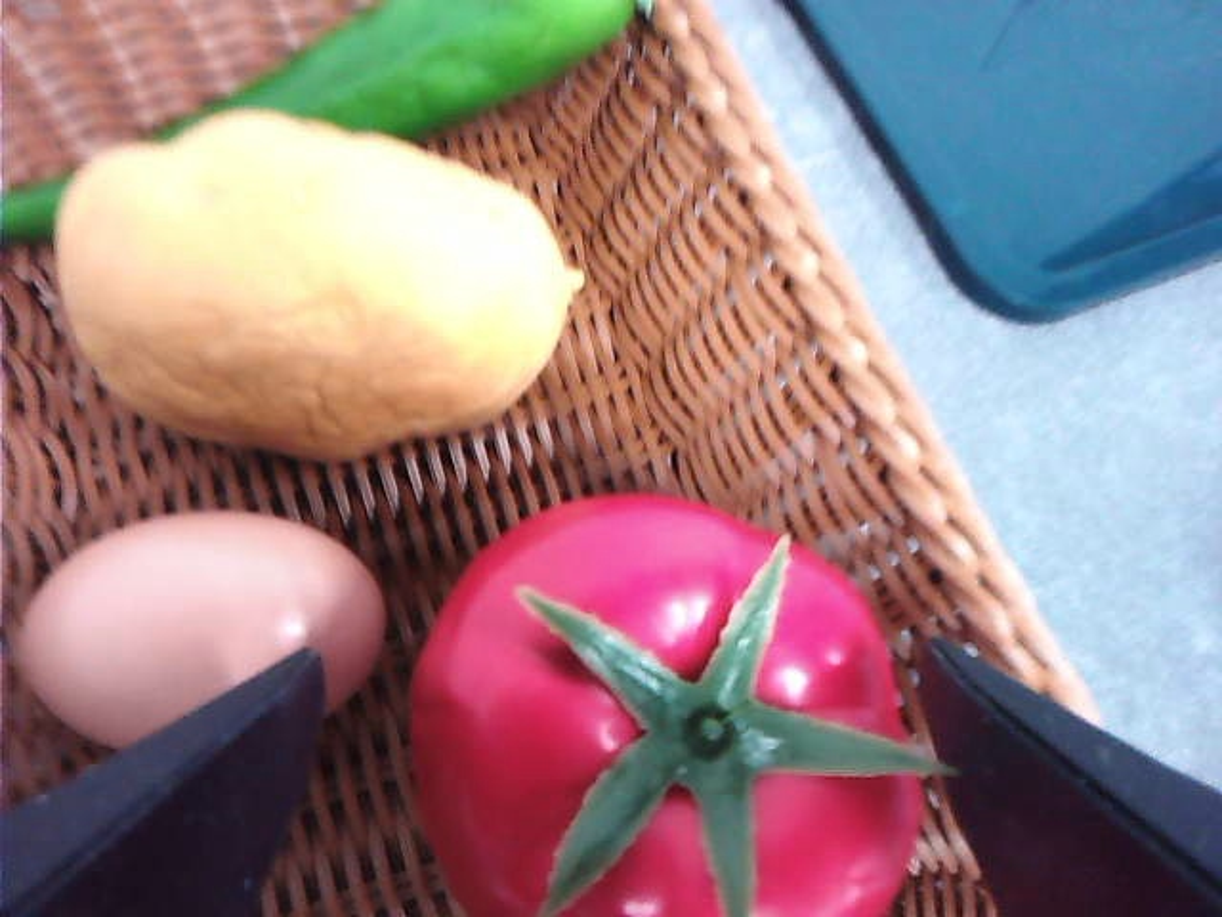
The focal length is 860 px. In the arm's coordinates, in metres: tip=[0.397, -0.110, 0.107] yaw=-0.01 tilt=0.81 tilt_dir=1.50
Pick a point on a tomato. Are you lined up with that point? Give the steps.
Tomato: pixel (659, 717)
Going straight down, the gripper lands at: (632, 667)
Gap right in the image ≈ 0.004 m
Gap up in the image ≈ -0.007 m
Image right, in the arm's axes = (cos(yaw), sin(yaw)) = (cos(-0.01), sin(-0.01)) = (1.000, -0.010)
Image up, in the arm's axes = (-sin(yaw), cos(yaw)) = (0.010, 1.000)
Move = gap right × image right + gap up × image up = 0.004 × (1.000, -0.010) + (-0.007) × (0.010, 1.000) = (0.004, -0.007) m
Goal = tip + move = (0.397, -0.110) + (0.004, -0.007) = (0.401, -0.117) m
Length of the move = √(0.004² + (-0.007)²) = 0.008 m
Lined up (within 0.02 m)? 0.008 < 0.02, so yes
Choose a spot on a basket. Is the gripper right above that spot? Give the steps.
Basket: pixel (764, 365)
Going straight down, the gripper lands at: (632, 667)
Gap right in the image ≈ 0.030 m
Gap up in the image ≈ 0.069 m
Image right, in the arm's axes = (cos(yaw), sin(yaw)) = (cos(-0.01), sin(-0.01)) = (1.000, -0.010)
Image up, in the arm's axes = (-sin(yaw), cos(yaw)) = (0.010, 1.000)
Move = gap right × image right + gap up × image up = 0.030 × (1.000, -0.010) + 0.069 × (0.010, 1.000) = (0.031, 0.069) m
Goal = tip + move = (0.397, -0.110) + (0.031, 0.069) = (0.428, -0.041) m
Length of the move = √(0.031² + 0.069²) = 0.076 m
Lined up (within 0.02 m)? 0.076 ≥ 0.02, so no
